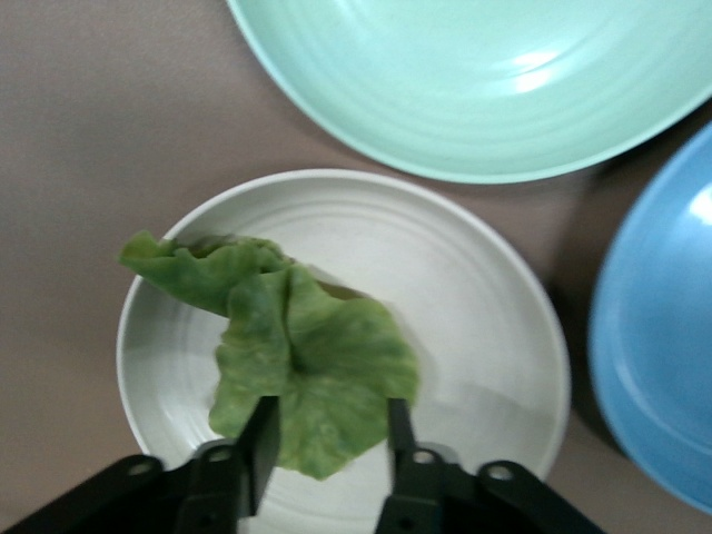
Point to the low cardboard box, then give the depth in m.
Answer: This image doesn't seem to have a low cardboard box in it.
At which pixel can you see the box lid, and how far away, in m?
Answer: I can't tell, because I don't see any box lid.
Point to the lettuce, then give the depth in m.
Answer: (300, 344), 0.185m
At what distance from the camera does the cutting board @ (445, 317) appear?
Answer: This image doesn't seem to have a cutting board in it.
